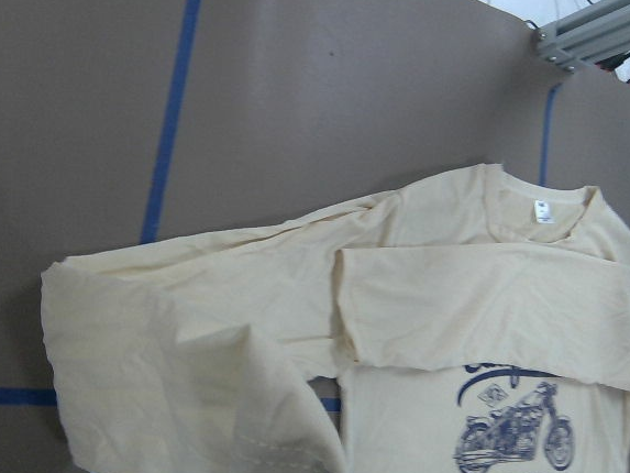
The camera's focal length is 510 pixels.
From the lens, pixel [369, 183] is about forty-four centimetres away.
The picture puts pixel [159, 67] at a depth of thirty-five centimetres.
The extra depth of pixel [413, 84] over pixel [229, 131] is nine centimetres.
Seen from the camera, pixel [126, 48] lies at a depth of thirty-four centimetres.
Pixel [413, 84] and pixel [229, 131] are nineteen centimetres apart.
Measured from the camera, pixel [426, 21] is forty-eight centimetres away.
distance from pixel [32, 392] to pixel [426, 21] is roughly forty-four centimetres
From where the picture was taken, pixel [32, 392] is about thirty centimetres away.
